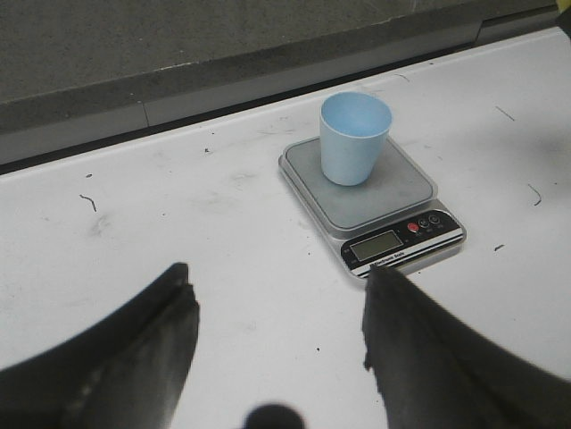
1. How far into the scene is the spot at pixel (552, 338), counting from the camera?
Depth: 41.8 cm.
2. What's the camera depth reading for the spot at pixel (117, 265)?
45.7 cm, roughly.
3. farther from camera: the spot at pixel (494, 352) than the spot at pixel (359, 126)?
no
4. Say the depth of the spot at pixel (289, 276).
The camera is 45.4 cm from the spot at pixel (289, 276).
5. How far is the spot at pixel (477, 113) from where the picture was taken?
65.6 cm or so.
6. What's the 3D distance the spot at pixel (552, 338) to the spot at pixel (361, 185)?
About 23.5 cm apart.
